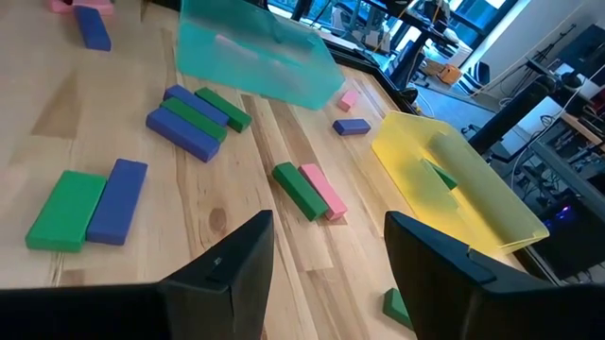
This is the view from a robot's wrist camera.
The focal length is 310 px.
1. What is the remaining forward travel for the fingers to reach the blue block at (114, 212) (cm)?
10.8
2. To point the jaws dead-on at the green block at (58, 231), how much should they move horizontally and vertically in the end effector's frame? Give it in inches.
7.0 left; 2.1 down
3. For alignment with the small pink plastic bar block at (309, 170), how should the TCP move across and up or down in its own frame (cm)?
0.9 left; 7.7 down
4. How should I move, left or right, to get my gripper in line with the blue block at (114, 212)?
left
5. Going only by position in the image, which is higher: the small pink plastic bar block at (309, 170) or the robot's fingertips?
the small pink plastic bar block at (309, 170)
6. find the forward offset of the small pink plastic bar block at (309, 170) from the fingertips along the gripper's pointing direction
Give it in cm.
25.6
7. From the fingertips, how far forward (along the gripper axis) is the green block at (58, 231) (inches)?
3.1
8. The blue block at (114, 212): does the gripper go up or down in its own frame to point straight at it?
down
